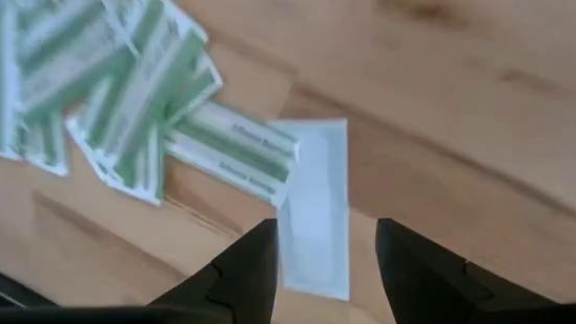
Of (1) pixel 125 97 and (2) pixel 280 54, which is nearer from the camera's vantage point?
(2) pixel 280 54

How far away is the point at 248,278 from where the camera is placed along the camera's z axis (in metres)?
0.068

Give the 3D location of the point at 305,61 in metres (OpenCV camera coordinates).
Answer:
(0.007, -0.038, 0.132)

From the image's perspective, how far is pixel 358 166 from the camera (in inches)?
5.59

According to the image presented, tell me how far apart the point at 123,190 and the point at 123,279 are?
0.069 m

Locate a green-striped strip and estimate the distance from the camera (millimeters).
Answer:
[232, 149], 158 millimeters

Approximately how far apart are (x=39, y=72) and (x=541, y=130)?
8.73 inches

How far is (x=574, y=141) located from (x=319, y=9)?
104 mm

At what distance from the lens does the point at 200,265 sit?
0.192 m

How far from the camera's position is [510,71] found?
0.375ft

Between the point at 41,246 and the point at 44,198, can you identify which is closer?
the point at 44,198

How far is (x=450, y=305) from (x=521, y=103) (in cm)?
9.1

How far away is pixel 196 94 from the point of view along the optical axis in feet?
0.500

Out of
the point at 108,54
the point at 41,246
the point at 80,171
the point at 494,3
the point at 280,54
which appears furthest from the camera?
the point at 41,246

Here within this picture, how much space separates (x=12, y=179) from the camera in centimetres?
20.9

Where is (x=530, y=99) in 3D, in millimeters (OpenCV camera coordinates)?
(86, -22, 118)

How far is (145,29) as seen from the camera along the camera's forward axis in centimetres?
14.7

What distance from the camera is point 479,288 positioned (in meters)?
0.061
